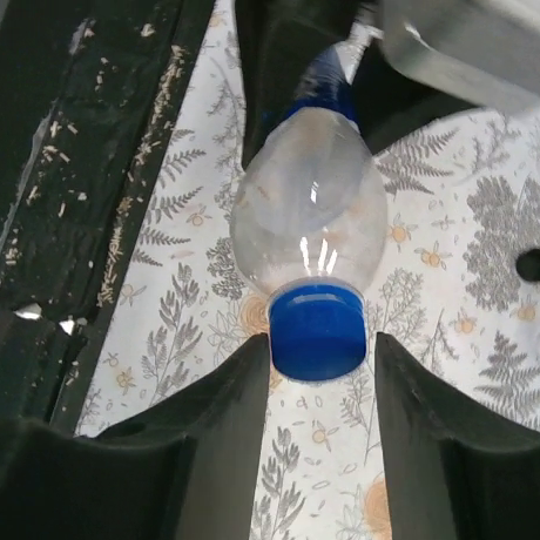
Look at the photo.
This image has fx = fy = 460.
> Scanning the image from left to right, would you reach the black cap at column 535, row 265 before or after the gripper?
after
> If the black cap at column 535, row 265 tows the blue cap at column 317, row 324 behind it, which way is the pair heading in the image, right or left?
right
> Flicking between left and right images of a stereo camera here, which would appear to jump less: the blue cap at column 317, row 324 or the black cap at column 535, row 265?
the black cap
